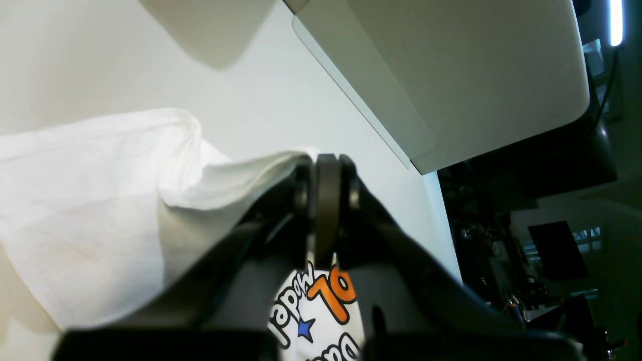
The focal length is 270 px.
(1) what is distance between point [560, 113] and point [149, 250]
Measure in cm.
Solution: 86.4cm.
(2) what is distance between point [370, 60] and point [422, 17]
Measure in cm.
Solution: 12.6cm.
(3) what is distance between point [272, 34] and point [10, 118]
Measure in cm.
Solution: 35.4cm.
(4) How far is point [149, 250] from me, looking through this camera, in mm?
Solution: 189mm.
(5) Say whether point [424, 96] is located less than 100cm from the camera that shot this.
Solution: Yes.
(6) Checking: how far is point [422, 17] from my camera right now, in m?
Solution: 0.527m.
